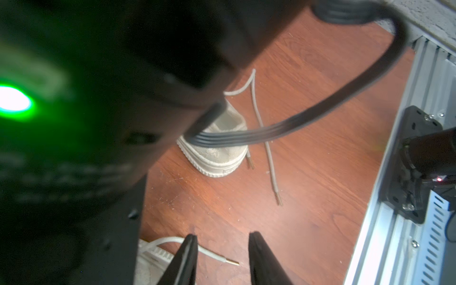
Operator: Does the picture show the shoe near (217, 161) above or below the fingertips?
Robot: In the picture, the shoe near (217, 161) is above the fingertips.
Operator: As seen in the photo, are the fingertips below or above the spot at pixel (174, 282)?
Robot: In the photo, the fingertips are above the spot at pixel (174, 282).
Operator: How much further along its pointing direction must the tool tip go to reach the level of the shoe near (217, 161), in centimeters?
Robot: About 9.4 cm, forward only.
